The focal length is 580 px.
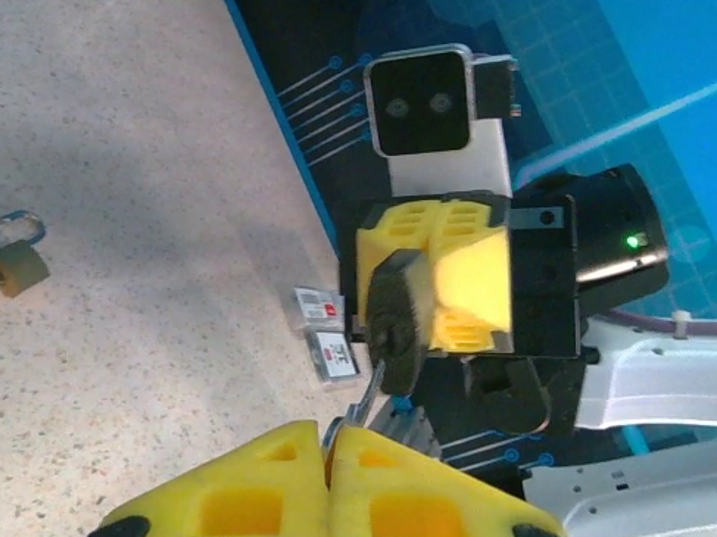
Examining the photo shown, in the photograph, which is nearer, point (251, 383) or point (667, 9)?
point (251, 383)

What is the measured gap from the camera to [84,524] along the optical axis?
26.5cm

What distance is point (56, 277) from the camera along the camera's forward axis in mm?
307

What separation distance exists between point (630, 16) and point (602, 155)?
16.0 cm

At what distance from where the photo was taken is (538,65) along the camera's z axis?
704 mm

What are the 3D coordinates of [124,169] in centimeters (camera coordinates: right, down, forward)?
(-17.0, -7.1, 40.2)

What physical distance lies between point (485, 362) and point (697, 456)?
0.678ft

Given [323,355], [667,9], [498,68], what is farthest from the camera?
[667,9]

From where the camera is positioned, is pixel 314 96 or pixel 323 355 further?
pixel 314 96

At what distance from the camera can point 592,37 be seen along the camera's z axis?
683 mm

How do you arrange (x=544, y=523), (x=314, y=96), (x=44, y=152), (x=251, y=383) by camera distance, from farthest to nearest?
(x=314, y=96)
(x=251, y=383)
(x=44, y=152)
(x=544, y=523)

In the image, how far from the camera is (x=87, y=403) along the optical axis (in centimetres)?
29.4

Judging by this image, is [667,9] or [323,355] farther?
[667,9]

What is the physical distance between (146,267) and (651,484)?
377mm

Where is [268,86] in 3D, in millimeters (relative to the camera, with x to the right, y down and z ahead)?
(-127, -257, 793)

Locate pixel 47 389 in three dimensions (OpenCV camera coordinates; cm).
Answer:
(-15.4, 6.0, 27.6)

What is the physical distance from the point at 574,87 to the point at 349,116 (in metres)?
0.284

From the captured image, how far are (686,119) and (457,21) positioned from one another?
293 mm

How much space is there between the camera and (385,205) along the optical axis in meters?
0.229

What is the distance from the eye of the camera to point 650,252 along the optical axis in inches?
11.86

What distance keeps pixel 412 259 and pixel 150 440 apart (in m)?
0.243

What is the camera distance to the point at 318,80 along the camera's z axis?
784mm

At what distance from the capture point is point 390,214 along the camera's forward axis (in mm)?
216
